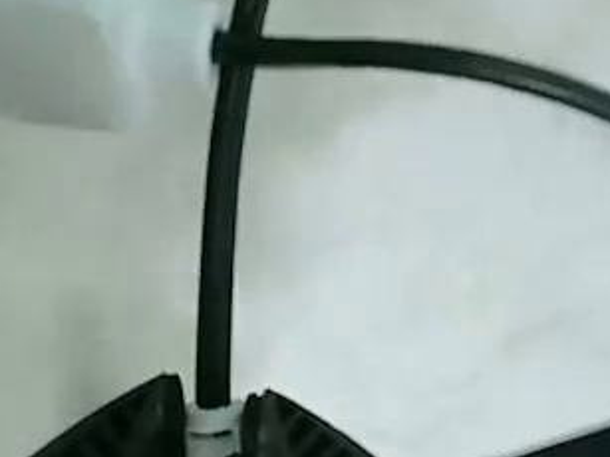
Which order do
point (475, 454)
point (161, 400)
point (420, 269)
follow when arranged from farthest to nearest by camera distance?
point (475, 454)
point (420, 269)
point (161, 400)

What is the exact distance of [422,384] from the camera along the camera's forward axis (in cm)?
16.0

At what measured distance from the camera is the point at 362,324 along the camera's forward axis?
0.504 feet

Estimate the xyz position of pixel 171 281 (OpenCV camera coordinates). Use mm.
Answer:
(-23, 9, 151)

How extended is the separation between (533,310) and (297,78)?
56 millimetres

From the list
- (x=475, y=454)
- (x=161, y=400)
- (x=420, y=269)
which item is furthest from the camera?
(x=475, y=454)

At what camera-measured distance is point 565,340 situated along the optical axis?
153 mm

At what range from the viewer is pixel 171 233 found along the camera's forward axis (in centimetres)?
14.6

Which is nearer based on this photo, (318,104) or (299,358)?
(318,104)

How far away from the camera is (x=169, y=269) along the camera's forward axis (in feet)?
0.490

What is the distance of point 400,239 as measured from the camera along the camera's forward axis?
5.70 inches

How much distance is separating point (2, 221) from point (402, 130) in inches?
2.62

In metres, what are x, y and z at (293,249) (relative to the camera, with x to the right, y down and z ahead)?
(-0.002, 0.003, 0.147)

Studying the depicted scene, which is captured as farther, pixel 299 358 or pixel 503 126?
pixel 299 358

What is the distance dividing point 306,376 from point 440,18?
2.62 inches

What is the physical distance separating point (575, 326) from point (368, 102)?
0.053 meters

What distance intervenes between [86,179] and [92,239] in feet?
0.036

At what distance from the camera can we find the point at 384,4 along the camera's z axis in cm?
12.7

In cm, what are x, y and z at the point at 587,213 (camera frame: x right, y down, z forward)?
(4.3, -0.2, 14.1)

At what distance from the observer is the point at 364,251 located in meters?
0.146

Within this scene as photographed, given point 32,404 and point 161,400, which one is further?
point 32,404

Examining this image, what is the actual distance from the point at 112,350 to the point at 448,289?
6.0cm

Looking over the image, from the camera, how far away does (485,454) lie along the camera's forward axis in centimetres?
16.7
